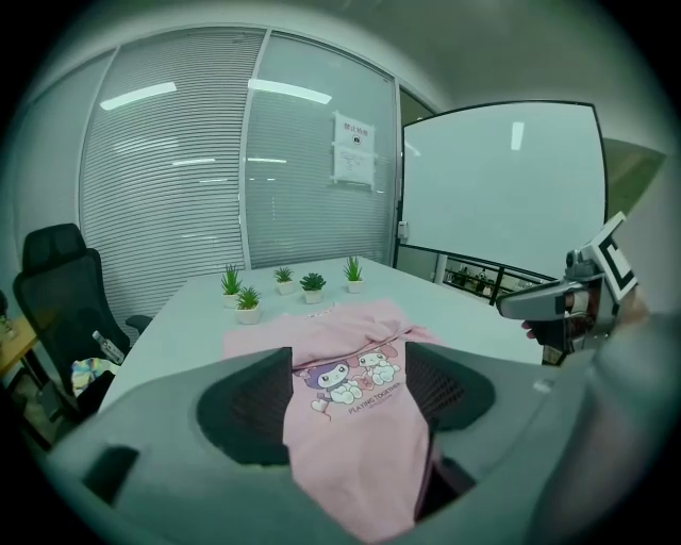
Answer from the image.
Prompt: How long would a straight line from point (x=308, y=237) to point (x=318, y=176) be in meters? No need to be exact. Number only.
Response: 0.39

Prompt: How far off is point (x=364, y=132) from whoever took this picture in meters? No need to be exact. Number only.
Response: 0.92

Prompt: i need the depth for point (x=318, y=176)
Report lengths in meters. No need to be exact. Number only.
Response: 0.89

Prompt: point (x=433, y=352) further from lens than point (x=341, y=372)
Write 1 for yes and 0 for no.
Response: 0

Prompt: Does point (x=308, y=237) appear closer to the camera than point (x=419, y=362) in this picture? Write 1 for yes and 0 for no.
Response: 0

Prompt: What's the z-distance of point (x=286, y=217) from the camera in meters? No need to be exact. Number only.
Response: 0.87

